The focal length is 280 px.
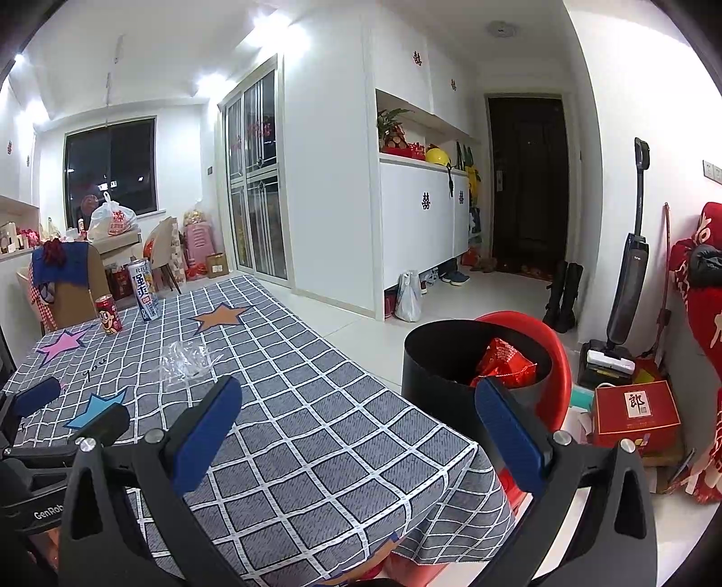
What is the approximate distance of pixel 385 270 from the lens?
65.18 inches

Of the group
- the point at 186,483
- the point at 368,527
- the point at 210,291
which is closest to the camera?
the point at 186,483

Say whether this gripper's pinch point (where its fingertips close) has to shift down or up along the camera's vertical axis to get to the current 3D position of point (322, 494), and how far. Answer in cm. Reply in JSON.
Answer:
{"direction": "down", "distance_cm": 12.2}

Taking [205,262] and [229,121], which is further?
[205,262]

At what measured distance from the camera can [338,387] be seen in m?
0.317

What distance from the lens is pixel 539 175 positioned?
241.4 centimetres

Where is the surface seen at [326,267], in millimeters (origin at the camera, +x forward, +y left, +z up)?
(1929, 212, 211)

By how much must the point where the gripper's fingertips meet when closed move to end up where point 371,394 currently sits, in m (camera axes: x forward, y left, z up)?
(0.167, -0.015, -0.071)

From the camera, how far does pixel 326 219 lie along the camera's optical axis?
1.790 m

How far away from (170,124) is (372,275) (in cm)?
351.9

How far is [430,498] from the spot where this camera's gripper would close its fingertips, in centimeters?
15.1

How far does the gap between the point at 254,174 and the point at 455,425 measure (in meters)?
2.731

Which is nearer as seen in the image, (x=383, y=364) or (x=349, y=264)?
(x=383, y=364)

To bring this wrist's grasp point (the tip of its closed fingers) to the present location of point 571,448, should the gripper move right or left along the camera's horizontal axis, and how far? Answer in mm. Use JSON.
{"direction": "right", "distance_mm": 61}

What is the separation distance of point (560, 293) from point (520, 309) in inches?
16.16

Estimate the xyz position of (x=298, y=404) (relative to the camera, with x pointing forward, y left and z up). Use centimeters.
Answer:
(29.3, 6.6, -12.0)

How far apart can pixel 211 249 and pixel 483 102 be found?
381.5 cm

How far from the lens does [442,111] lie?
5.993 feet

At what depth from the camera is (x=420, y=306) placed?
174.2 centimetres

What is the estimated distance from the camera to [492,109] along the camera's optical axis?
246.1 centimetres

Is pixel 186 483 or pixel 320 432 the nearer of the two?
pixel 186 483

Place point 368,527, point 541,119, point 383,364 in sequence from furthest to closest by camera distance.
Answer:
point 541,119, point 383,364, point 368,527

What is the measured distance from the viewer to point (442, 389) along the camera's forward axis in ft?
0.930

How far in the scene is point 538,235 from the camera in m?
2.643

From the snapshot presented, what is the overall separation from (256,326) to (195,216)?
3351mm

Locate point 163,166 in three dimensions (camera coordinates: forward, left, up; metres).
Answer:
(2.716, 2.564, 1.738)

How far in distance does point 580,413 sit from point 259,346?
3.745ft
